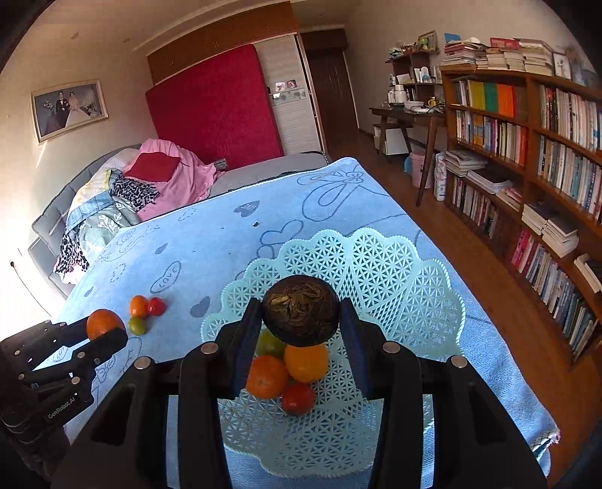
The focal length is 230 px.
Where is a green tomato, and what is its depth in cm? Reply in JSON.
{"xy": [268, 345], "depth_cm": 18.9}
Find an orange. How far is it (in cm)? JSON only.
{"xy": [306, 364], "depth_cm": 16.1}
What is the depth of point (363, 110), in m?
4.070
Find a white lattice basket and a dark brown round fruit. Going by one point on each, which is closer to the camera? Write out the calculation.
White lattice basket: pixel (402, 292), depth: about 18.9 cm
Dark brown round fruit: pixel (301, 306), depth: about 10.9 cm
Depths: 10.9 < 18.9
Closer: dark brown round fruit
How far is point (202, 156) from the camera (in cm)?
293.5
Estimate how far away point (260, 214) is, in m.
0.459
